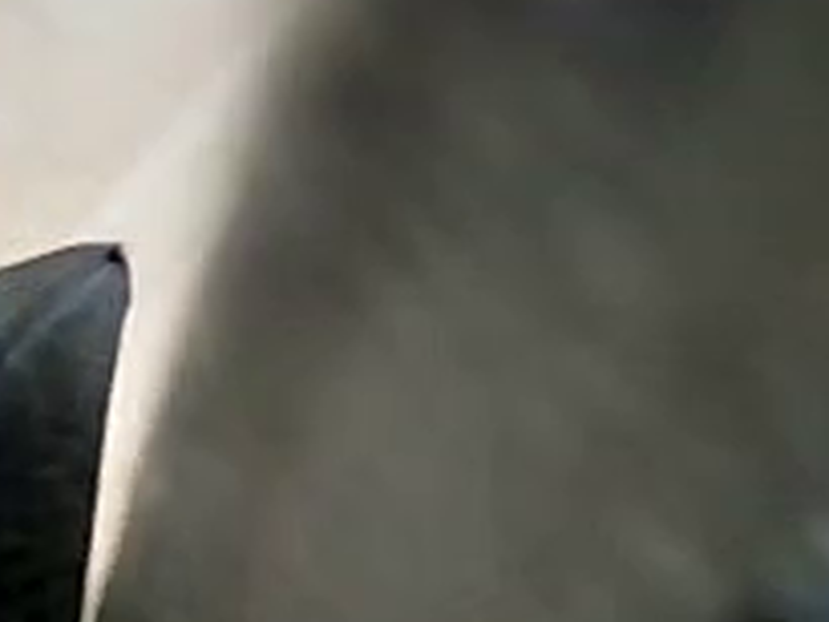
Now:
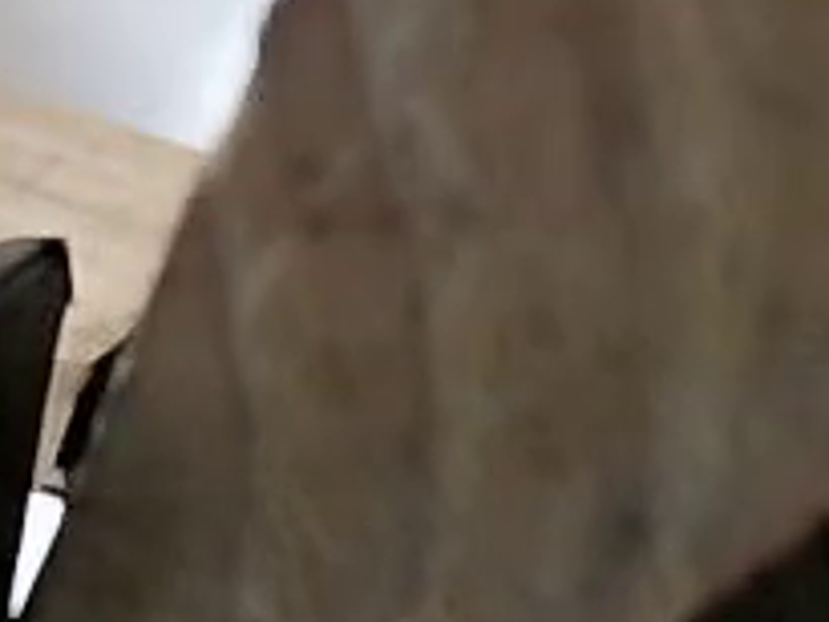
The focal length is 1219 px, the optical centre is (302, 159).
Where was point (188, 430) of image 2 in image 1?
moved
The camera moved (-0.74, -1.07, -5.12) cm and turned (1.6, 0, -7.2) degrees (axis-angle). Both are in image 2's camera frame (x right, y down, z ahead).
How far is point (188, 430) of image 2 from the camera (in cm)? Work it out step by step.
Same point in image 1: it moved, so can't triangulate
Estimated depth ≈ 7.3 cm
